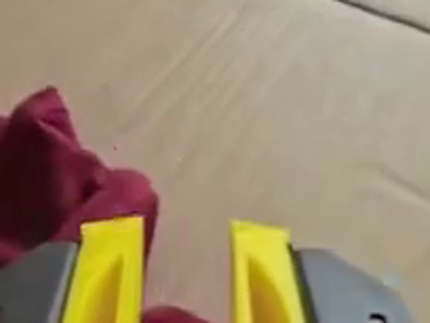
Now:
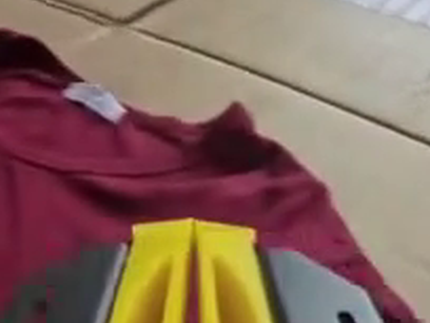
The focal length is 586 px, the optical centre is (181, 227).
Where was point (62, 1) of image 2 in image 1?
out of view
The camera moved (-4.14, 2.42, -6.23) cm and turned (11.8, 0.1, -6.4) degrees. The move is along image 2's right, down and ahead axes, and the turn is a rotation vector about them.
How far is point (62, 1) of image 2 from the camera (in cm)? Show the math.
Match in image 1: out of view, so can't triangulate
Depth by eye ≈ 66.7 cm
